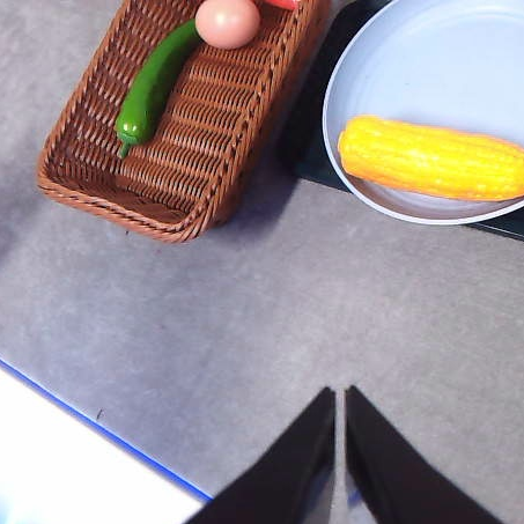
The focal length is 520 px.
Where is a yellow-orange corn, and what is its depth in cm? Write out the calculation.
Position in the image: (441, 157)
Edges: (436, 195), (448, 128)
Size in the image = sqrt((448 - 436)^2 + (195 - 128)^2) = 68 px
Physical size: about 4.3 cm
Distance = focal length * physical size / size in the image = 520 * 4.3 / 68 = 32.9 cm
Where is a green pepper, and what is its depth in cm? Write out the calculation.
Position in the image: (153, 81)
Edges: (119, 153), (186, 22)
Size in the image = sqrt((186 - 119)^2 + (153 - 22)^2) = 147 px
Physical size: about 13.5 cm
Distance = focal length * physical size / size in the image = 520 * 13.5 / 147 = 47.8 cm
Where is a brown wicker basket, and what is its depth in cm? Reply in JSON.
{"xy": [207, 128], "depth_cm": 45.6}
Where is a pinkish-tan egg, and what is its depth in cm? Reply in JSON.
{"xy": [233, 21], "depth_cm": 44.2}
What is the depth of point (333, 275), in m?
0.39
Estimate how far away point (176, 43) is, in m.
0.48
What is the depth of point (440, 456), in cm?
32.4
